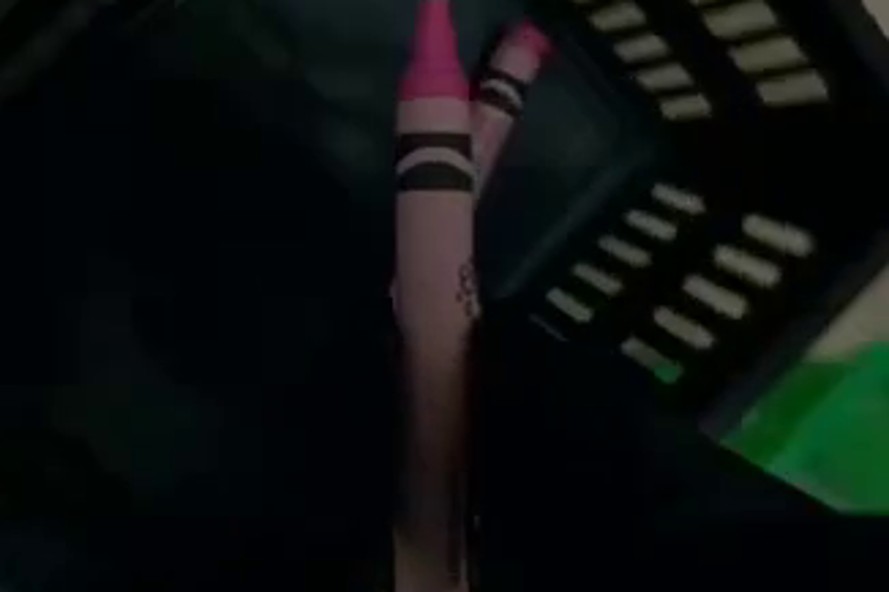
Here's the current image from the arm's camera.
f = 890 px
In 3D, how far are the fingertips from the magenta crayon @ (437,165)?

2.4 centimetres

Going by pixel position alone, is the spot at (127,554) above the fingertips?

no

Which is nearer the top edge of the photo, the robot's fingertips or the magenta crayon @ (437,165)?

the magenta crayon @ (437,165)

